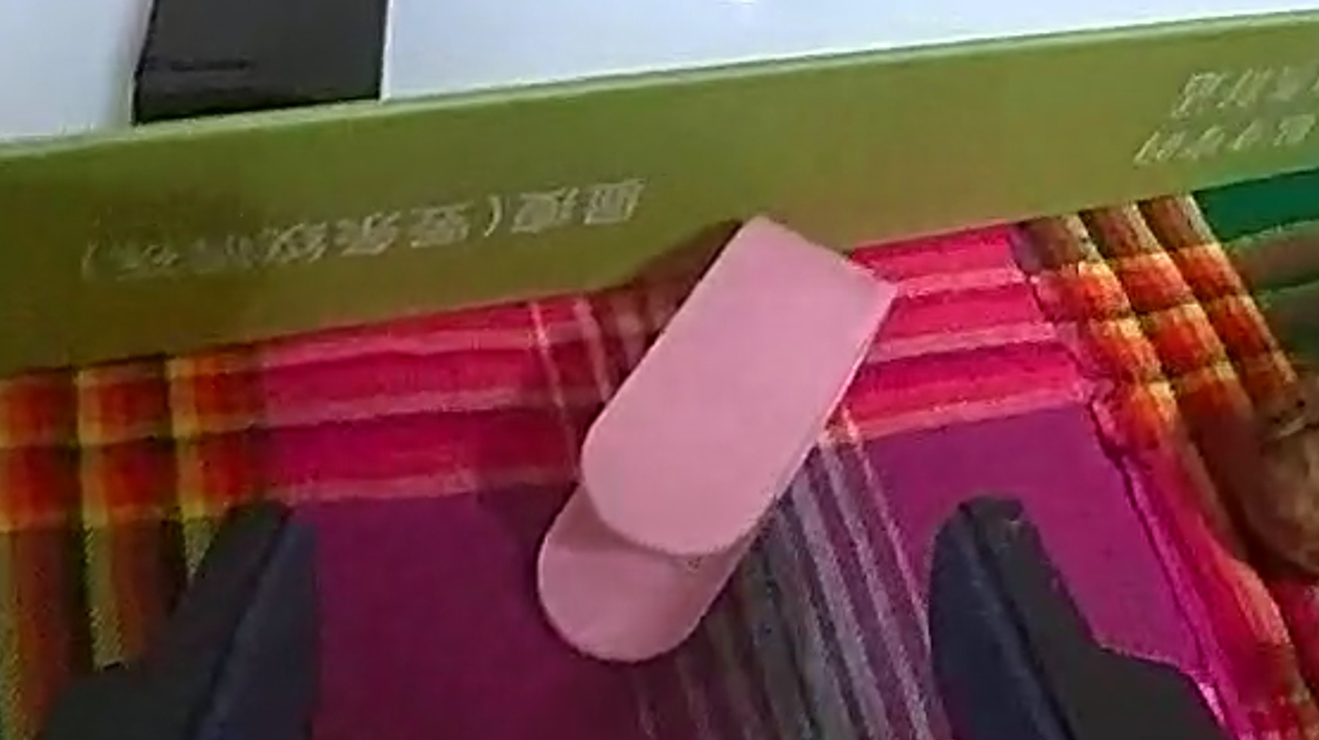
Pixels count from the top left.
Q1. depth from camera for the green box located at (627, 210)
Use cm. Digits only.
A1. 15.8

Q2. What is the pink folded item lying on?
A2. The colourful cloth

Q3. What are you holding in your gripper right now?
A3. Nothing, the jaws are open

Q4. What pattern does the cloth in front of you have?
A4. Colourful stripes and plaid

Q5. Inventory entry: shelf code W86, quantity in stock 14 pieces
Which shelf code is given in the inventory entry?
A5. W86

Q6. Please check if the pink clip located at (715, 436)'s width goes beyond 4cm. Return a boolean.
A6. False

